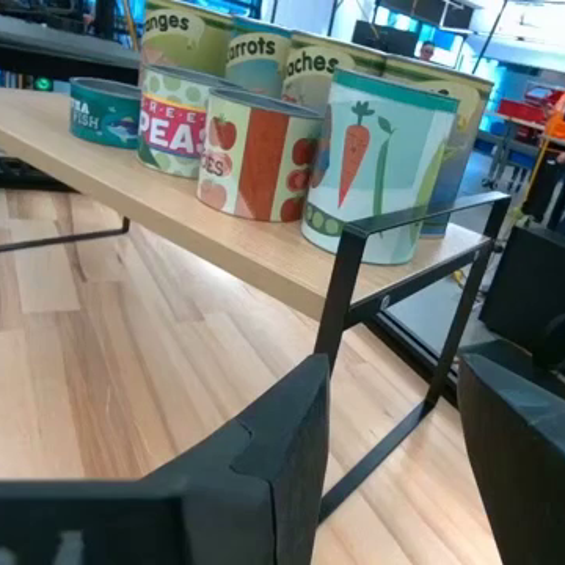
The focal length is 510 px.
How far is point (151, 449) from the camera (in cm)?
29.9
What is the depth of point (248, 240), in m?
0.241
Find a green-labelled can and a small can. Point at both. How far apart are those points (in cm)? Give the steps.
Green-labelled can: at (187, 32), depth ~ 34.0 cm
Small can: at (259, 44), depth ~ 32.8 cm
Difference across the image ~ 5.3 cm
Depth difference = 34.0 - 32.8 = 1.2 cm
Straight-line distance = sqrt(difference across the image**2 + depth difference**2) = sqrt(5.3**2 + 1.2**2) = 5.4 cm
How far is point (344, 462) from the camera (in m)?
0.331
